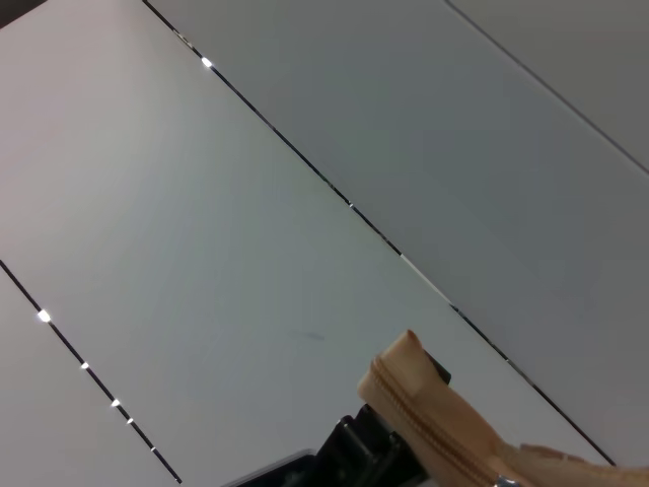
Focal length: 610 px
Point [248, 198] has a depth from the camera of 894 mm.
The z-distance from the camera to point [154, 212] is 875 mm.
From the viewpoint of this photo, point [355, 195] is 869 mm away.
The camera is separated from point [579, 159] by 515 mm.
